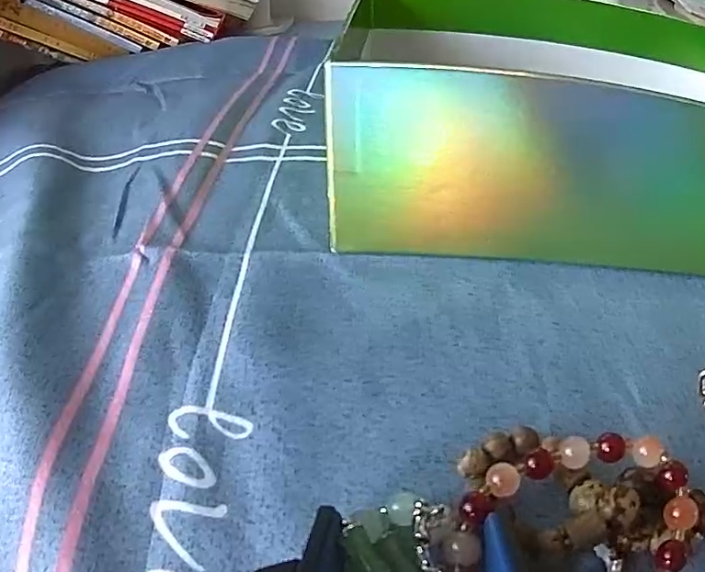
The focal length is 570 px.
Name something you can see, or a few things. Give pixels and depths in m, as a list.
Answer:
- shiny green open cardboard box (595, 185): 0.176 m

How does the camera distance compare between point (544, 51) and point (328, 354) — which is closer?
point (328, 354)

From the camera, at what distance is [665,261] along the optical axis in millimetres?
192

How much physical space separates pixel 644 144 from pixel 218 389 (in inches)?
6.03

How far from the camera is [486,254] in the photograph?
200mm

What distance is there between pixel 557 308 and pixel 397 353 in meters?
0.06

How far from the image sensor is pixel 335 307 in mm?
184

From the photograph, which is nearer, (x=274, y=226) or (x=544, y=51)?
(x=274, y=226)

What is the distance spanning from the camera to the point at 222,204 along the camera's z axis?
24.0 centimetres

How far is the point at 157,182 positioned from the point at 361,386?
0.16m

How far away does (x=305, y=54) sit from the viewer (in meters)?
0.41

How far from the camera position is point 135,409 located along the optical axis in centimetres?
15.3

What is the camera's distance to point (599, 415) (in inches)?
5.75

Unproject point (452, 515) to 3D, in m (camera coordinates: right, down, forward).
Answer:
(0.021, 0.050, 0.114)

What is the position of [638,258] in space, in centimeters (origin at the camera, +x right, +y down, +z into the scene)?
(10.6, -1.3, 19.2)

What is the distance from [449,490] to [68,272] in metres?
0.17

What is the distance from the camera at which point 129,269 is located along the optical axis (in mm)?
206

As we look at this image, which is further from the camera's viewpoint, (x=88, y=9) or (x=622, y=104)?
(x=88, y=9)
